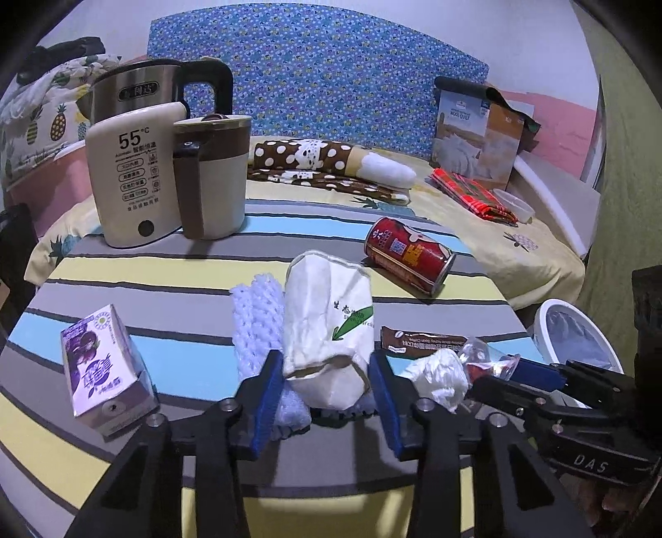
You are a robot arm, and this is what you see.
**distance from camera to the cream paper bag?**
Approximately 122 mm

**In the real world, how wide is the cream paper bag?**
Approximately 47 mm

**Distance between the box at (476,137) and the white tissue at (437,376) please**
Approximately 1231 mm

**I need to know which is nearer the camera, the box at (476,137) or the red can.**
The red can

